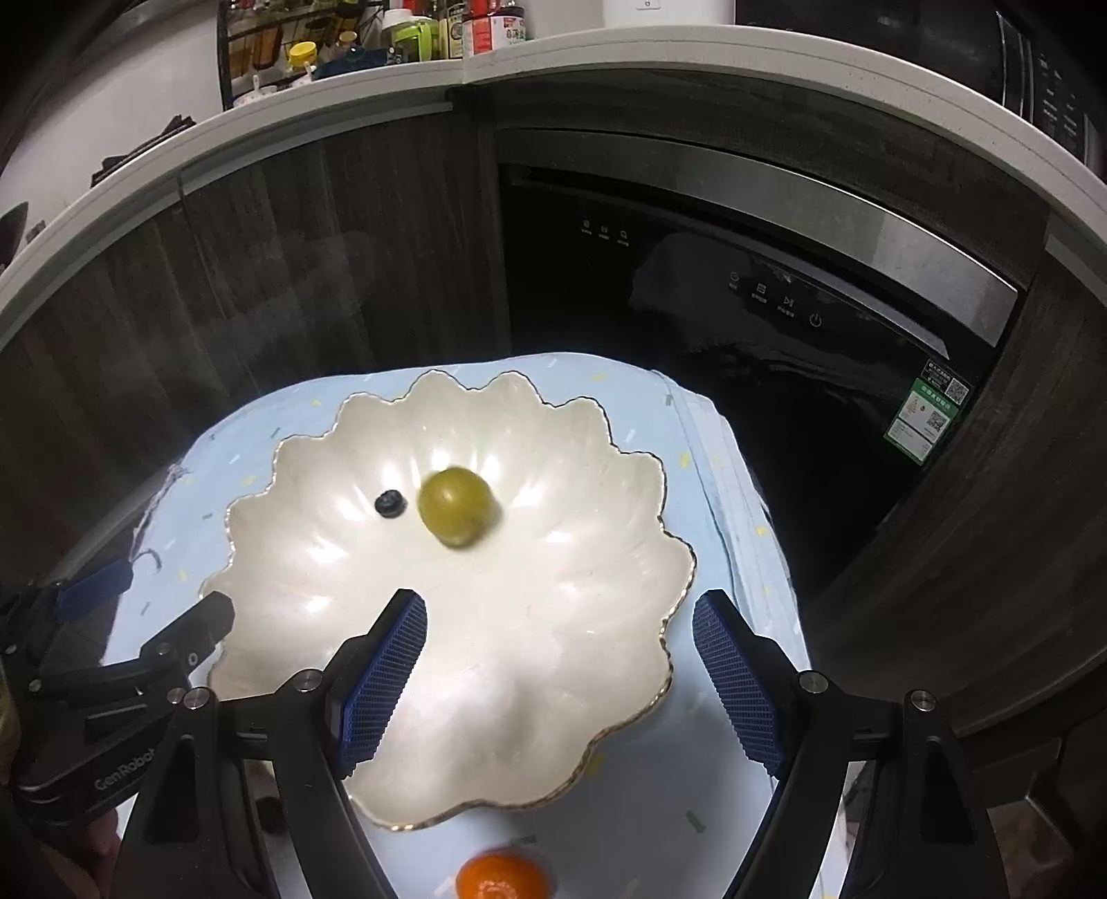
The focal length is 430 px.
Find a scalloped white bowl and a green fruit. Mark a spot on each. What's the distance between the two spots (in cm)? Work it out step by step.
Scalloped white bowl: pixel (547, 619), depth: about 24.3 cm
Green fruit: pixel (455, 497), depth: about 25.2 cm
Difference in the image plane: about 9.1 cm
Depth difference = 25.2 - 24.3 = 0.9 cm
Distance = sqrt(difference in the image plane^2 + depth difference^2) = sqrt(9.1^2 + 0.9^2) = 9.1 cm
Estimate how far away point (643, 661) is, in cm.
18.0
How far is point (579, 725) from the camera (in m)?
0.174
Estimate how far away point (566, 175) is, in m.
0.400
